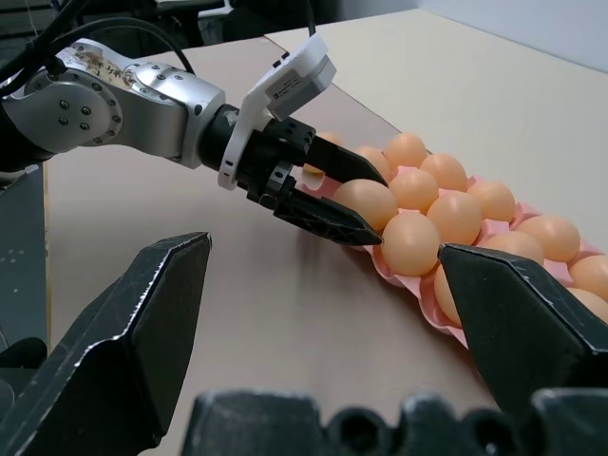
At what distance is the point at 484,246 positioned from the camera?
0.836 feet

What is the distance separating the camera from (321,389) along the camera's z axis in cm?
22.2

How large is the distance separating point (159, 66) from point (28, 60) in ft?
0.25

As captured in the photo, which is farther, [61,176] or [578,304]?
[61,176]

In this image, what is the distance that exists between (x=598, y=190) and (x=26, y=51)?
48.0 cm

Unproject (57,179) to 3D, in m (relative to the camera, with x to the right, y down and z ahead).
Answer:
(-0.252, -0.049, 0.388)

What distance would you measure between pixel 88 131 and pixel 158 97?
0.169ft

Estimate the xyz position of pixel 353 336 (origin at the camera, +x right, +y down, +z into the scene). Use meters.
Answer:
(0.037, 0.074, 0.249)

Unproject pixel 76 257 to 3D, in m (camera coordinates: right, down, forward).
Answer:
(-0.182, 0.026, 0.303)

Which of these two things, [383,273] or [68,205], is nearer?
[383,273]

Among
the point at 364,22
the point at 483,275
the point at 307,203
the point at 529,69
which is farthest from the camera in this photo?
the point at 364,22

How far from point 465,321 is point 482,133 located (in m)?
0.42

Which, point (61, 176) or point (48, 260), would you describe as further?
point (61, 176)

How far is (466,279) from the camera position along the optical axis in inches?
3.55

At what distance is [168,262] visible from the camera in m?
0.07

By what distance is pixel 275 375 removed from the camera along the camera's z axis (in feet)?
0.75

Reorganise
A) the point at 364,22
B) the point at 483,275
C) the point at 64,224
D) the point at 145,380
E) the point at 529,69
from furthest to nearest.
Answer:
1. the point at 364,22
2. the point at 529,69
3. the point at 64,224
4. the point at 483,275
5. the point at 145,380

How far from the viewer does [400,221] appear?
0.833 ft

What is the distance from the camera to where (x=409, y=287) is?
23.9 centimetres

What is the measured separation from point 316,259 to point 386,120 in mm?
259

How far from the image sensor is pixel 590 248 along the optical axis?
25.2 cm

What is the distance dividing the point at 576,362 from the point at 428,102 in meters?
0.51

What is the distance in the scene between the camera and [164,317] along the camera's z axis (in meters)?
0.07
